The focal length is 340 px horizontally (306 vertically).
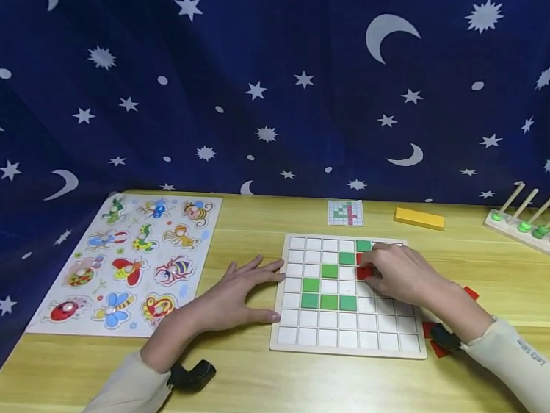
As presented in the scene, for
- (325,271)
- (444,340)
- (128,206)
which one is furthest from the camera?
(128,206)

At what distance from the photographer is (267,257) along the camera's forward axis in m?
0.580

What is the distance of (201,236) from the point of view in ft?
2.055

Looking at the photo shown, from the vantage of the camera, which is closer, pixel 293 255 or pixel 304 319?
pixel 304 319

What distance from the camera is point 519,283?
0.527 metres

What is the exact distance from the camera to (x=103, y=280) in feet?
1.885

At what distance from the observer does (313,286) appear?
1.772 feet

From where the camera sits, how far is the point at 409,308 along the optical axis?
50.3 centimetres

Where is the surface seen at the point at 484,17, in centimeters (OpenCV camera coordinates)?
(21.7, -21.7, 32.9)

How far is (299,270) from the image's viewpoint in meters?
0.568

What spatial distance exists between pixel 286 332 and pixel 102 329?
0.267m

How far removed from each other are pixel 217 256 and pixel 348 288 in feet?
0.755

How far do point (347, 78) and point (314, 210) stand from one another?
0.969 ft

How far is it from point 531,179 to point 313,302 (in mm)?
448

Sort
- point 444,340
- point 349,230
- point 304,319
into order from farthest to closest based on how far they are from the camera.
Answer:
point 349,230, point 304,319, point 444,340

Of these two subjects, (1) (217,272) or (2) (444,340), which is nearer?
(2) (444,340)

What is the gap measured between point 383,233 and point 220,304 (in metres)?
0.327

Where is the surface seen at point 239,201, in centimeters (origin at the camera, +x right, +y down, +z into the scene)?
(-7.0, -1.1, 69.1)

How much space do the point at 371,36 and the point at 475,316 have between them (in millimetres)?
393

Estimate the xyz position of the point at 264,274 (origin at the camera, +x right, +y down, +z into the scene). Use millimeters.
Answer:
(-15, 114, 514)

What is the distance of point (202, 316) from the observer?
43.9 cm

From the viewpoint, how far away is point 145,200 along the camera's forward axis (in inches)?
27.41
